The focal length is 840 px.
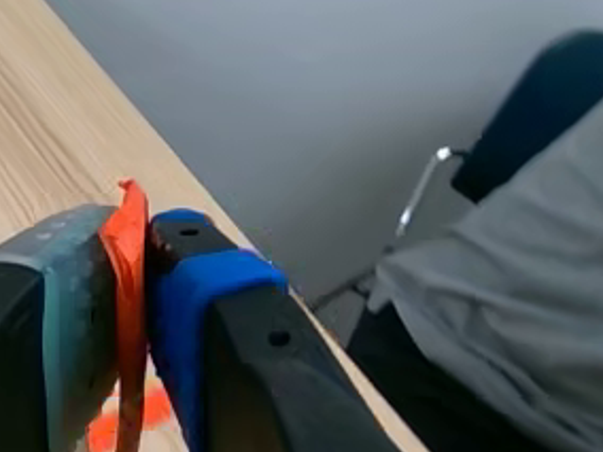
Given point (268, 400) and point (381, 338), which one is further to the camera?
point (381, 338)

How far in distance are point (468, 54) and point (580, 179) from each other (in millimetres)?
273

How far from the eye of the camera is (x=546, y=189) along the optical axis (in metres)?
0.771

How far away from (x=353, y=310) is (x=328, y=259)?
11.2 cm

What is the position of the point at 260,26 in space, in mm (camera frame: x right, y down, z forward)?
(-47, -222, 926)

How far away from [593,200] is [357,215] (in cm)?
45.6

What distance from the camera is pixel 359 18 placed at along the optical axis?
3.021 ft

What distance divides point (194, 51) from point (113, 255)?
86.7 centimetres

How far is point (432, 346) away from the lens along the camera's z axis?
0.789 metres

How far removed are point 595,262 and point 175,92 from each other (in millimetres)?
520

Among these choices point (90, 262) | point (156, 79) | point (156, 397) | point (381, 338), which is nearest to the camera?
point (90, 262)

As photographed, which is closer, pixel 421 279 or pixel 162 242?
pixel 162 242

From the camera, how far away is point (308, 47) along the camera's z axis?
0.948m

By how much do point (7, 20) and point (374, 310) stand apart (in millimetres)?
450

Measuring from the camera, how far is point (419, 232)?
101.0 centimetres

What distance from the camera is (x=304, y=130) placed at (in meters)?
1.034

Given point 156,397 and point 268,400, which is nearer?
point 268,400

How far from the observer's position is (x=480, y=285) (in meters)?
0.785

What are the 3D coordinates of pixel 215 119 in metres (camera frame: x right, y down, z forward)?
(-0.107, -0.131, 1.022)

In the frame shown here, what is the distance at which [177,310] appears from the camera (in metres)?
0.106

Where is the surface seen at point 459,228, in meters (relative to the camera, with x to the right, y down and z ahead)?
(0.158, 0.002, 0.861)

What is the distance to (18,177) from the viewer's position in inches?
21.83

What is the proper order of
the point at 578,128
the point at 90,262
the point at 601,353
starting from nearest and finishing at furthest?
the point at 90,262 → the point at 601,353 → the point at 578,128
